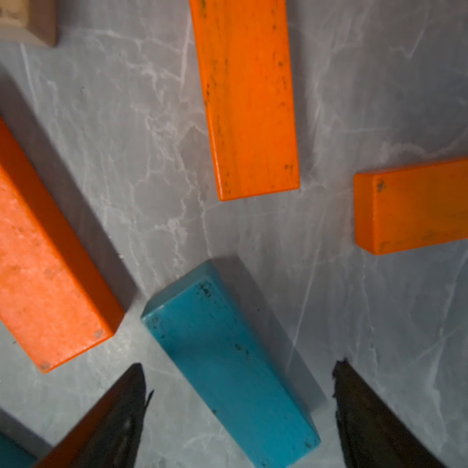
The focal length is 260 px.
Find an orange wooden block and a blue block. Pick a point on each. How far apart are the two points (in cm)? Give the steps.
Orange wooden block: at (429, 203), depth ≈ 9.8 cm
Blue block: at (192, 317), depth ≈ 9.6 cm
Difference in the image plane ≈ 9.6 cm
Depth difference = 9.8 − 9.6 = 0.2 cm
Total distance = √(difference in the image plane² + depth difference²) = √(9.6² + 0.2²) = 9.6 cm
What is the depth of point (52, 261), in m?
0.085
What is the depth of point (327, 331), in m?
0.120
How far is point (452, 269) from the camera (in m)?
0.121
